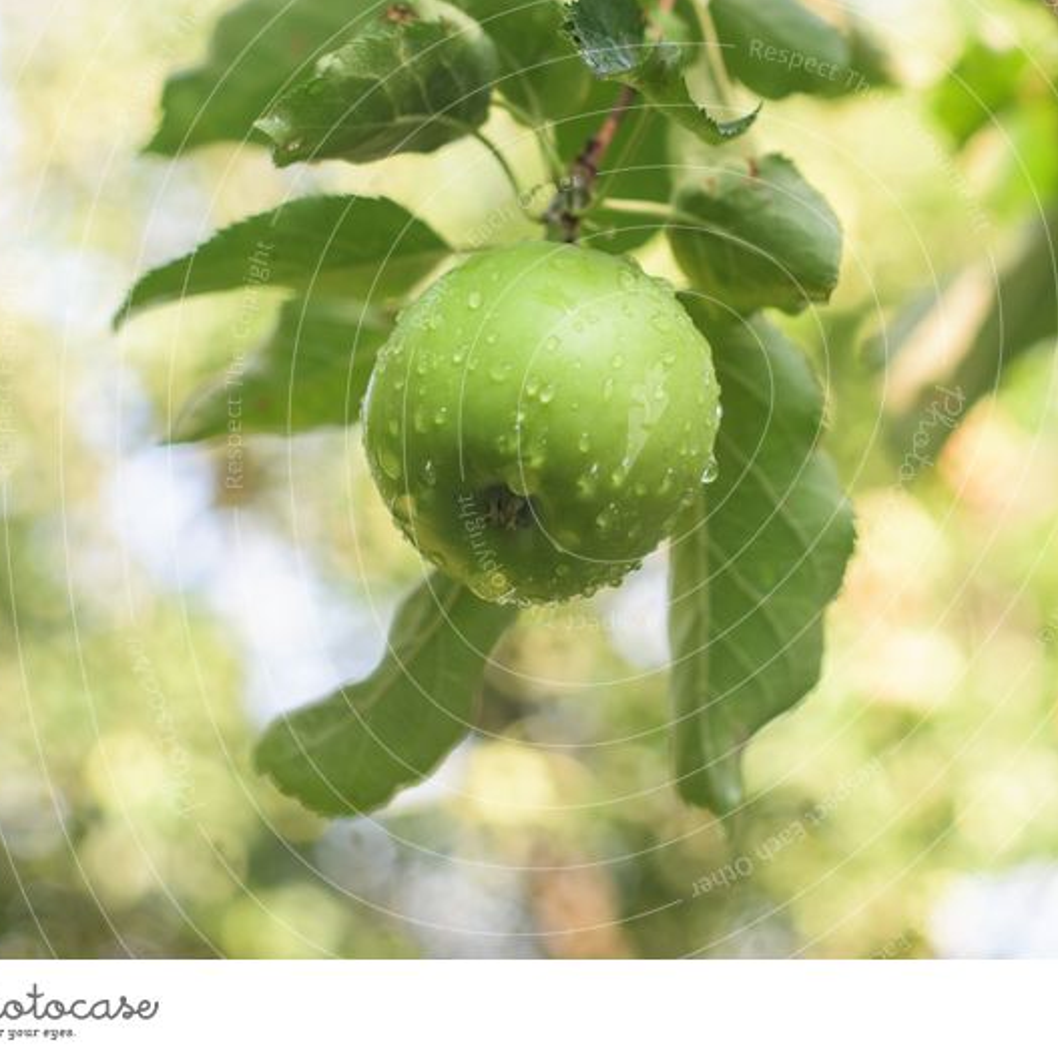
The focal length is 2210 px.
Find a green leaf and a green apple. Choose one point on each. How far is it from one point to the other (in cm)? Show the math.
Green leaf: at (753, 559), depth ≈ 46.0 cm
Green apple: at (541, 418), depth ≈ 37.4 cm
Difference across the image ≈ 4.9 cm
Depth difference = 46.0 - 37.4 = 8.6 cm
Straight-line distance = √(difference across the image² + depth difference²) = √(4.9² + 8.6²) = 9.9 cm
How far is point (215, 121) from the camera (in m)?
0.528
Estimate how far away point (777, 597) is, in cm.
45.6
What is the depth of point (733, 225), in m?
0.416
